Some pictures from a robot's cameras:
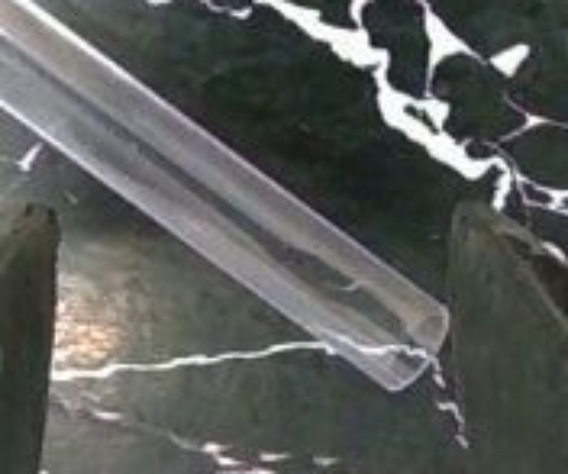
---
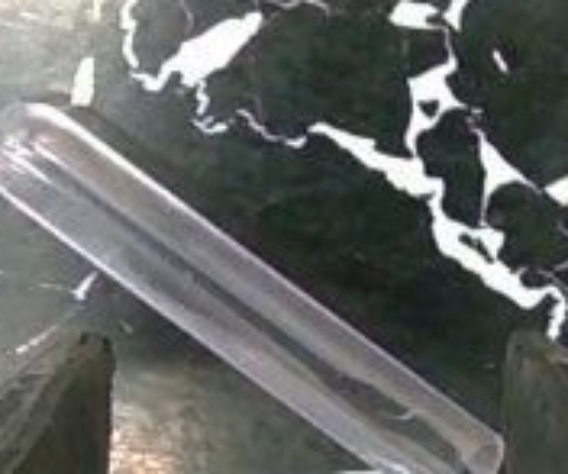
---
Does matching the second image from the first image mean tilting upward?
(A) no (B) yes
(B)
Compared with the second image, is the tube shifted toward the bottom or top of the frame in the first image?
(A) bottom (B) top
(B)
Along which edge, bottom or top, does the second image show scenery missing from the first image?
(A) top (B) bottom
(A)
